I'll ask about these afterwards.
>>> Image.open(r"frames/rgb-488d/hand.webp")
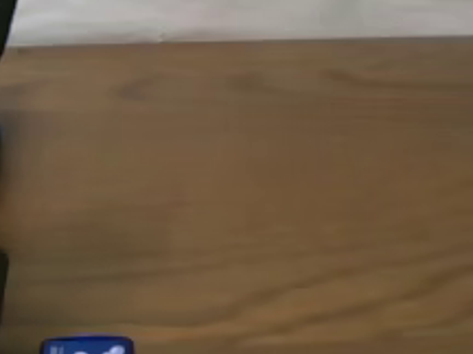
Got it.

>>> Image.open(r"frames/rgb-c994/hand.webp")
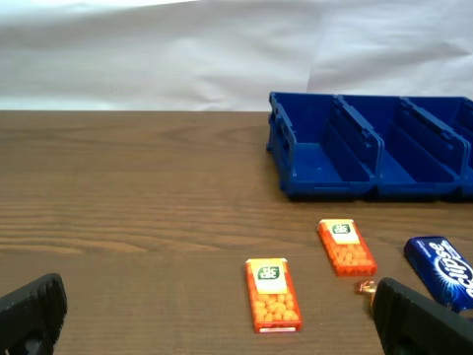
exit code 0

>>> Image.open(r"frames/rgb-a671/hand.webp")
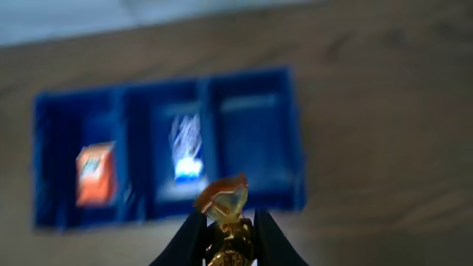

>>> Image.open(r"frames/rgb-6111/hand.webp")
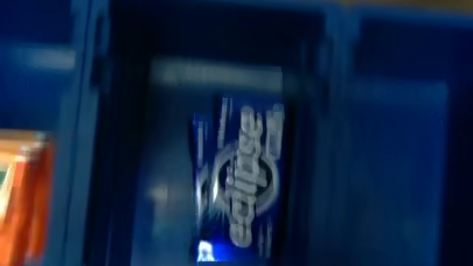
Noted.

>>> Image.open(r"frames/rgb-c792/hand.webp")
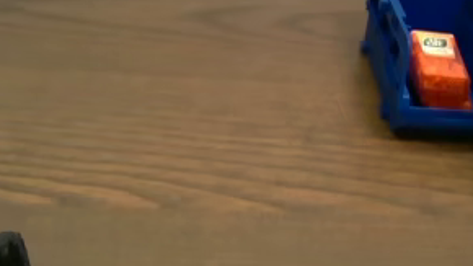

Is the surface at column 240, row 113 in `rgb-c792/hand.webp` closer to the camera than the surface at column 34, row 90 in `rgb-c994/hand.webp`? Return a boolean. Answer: true
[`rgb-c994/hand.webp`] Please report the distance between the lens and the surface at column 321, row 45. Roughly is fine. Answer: about 557 millimetres
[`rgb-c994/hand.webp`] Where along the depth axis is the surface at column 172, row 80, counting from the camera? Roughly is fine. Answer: about 576 millimetres
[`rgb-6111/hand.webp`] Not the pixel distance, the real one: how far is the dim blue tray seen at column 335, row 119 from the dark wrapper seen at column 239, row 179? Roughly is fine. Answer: about 52 millimetres
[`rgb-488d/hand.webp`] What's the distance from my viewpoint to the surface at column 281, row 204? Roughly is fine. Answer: about 425 millimetres
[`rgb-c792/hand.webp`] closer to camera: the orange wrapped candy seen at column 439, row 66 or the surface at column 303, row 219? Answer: the surface at column 303, row 219
